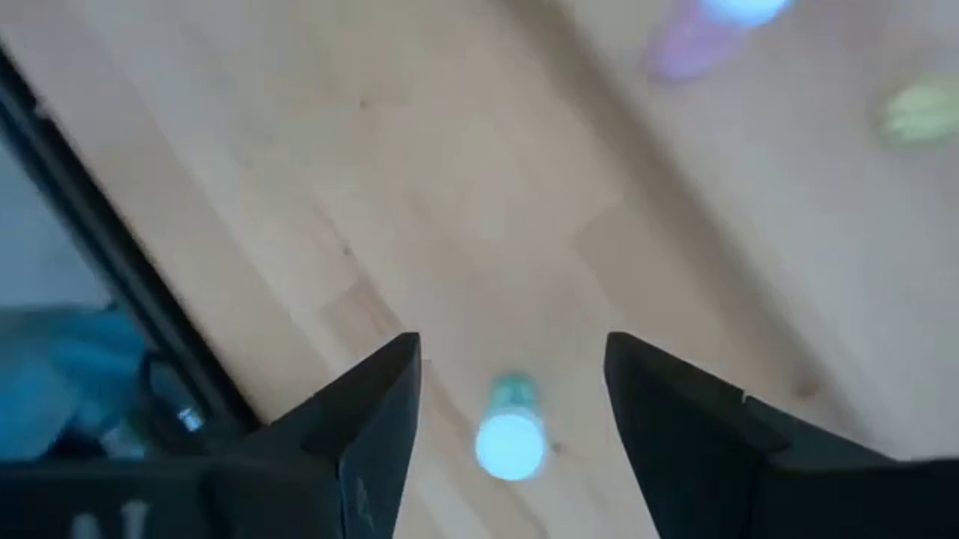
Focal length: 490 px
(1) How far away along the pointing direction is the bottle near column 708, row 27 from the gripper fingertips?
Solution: Around 9 cm
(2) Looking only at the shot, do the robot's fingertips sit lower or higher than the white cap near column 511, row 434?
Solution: Higher
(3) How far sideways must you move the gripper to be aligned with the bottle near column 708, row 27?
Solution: 7 cm to the right
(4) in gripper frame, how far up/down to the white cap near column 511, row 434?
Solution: 7 cm down
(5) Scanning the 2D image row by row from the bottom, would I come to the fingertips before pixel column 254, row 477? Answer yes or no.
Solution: No
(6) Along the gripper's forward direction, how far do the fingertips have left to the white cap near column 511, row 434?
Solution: Around 6 cm
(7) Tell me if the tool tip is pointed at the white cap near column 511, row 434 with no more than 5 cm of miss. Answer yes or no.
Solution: No
